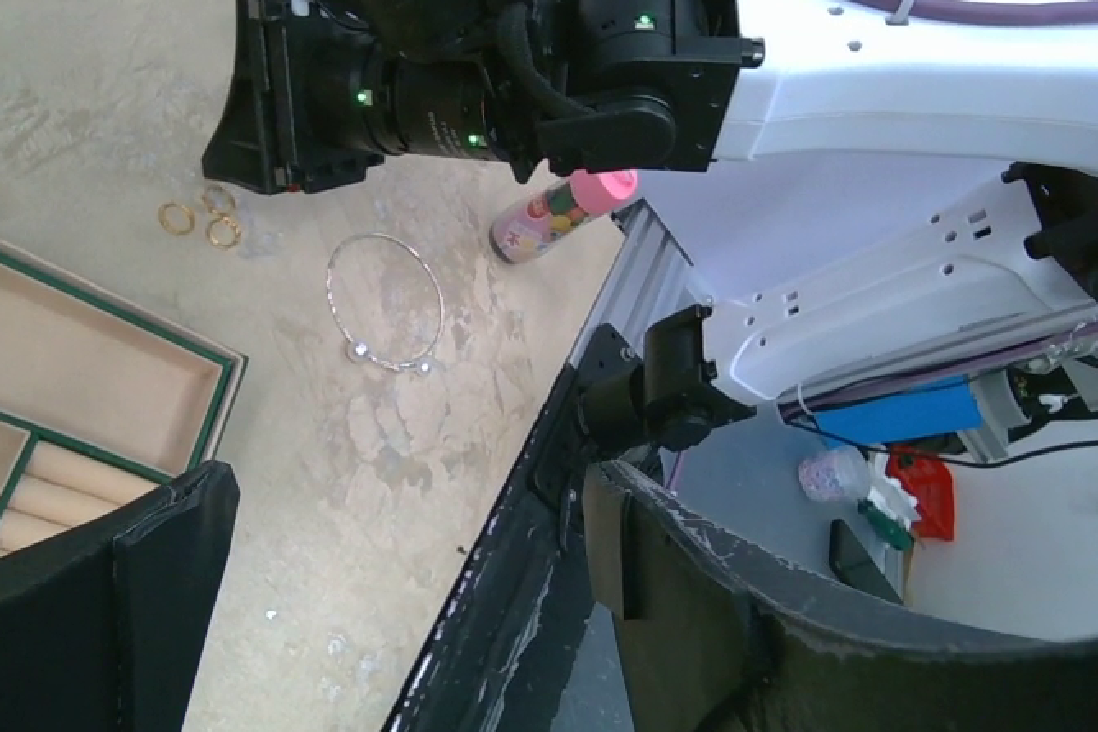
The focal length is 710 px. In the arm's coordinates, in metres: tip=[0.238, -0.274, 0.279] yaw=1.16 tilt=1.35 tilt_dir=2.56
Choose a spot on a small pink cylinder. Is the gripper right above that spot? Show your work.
Small pink cylinder: at (586, 194)
Spot straight below the gripper: (103, 604)
Gap right in the image ≈ 0.254 m
Gap up in the image ≈ 0.304 m
Image right, in the arm's axes = (cos(yaw), sin(yaw)) = (cos(1.16), sin(1.16)) = (0.399, 0.917)
Image up, in the arm's axes = (-sin(yaw), cos(yaw)) = (-0.917, 0.399)
Move = gap right × image right + gap up × image up = 0.254 × (0.399, 0.917) + 0.304 × (-0.917, 0.399) = (-0.177, 0.354) m
Goal = tip + move = (0.238, -0.274) + (-0.177, 0.354) = (0.061, 0.080) m
Distance to move = √((-0.177)² + 0.354²) = 0.396 m
Lined up (within 0.02 m)? 0.396 ≥ 0.02, so no
